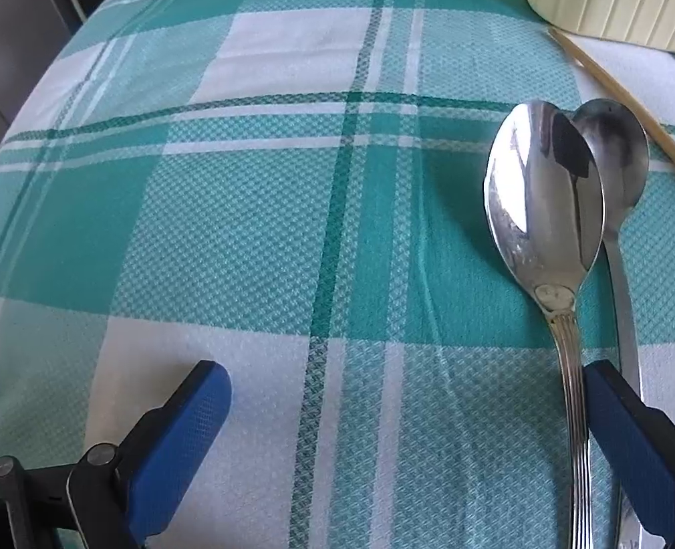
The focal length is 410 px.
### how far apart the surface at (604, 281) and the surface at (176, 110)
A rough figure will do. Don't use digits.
One hundred eighty-eight millimetres

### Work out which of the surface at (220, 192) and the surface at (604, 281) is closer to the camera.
The surface at (604, 281)

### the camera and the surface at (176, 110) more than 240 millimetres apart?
No

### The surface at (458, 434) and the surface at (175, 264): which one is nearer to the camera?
The surface at (458, 434)

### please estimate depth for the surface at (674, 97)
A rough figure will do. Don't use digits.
One hundred thirty-seven millimetres

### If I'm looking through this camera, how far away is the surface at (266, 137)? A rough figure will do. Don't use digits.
One hundred fifty-four millimetres

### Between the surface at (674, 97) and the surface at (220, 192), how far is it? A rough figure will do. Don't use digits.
Two hundred thirteen millimetres

